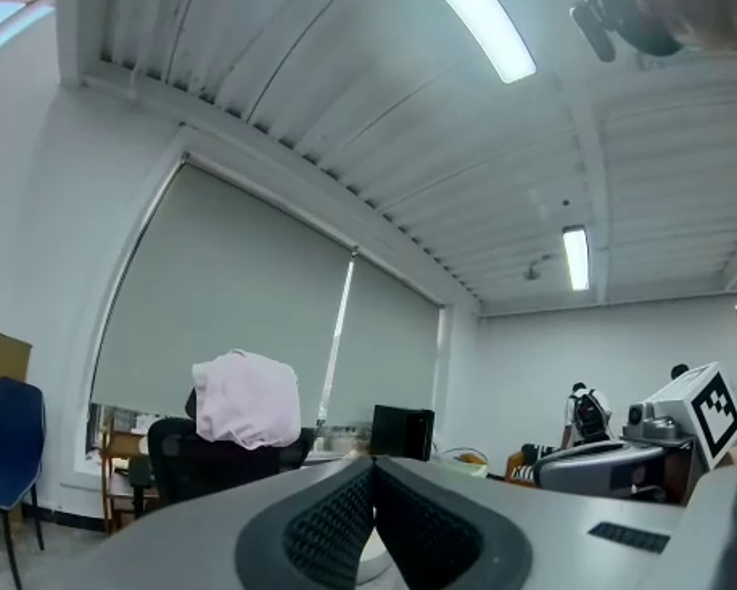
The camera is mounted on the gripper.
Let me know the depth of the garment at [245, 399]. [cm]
50.0 cm.
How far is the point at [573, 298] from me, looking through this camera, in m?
2.994 m.
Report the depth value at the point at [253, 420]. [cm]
47.5 cm.
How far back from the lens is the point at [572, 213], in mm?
1882 mm.
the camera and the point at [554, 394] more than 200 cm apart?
Yes.
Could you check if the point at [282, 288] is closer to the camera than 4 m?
Yes.
